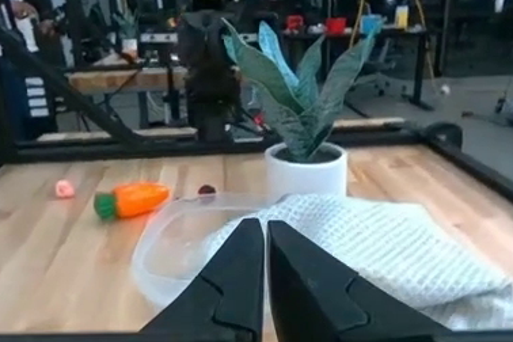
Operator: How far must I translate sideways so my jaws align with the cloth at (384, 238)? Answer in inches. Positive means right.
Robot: +4.6
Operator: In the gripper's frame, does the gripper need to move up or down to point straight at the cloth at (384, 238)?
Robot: down
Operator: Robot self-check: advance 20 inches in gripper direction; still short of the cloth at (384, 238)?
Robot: No
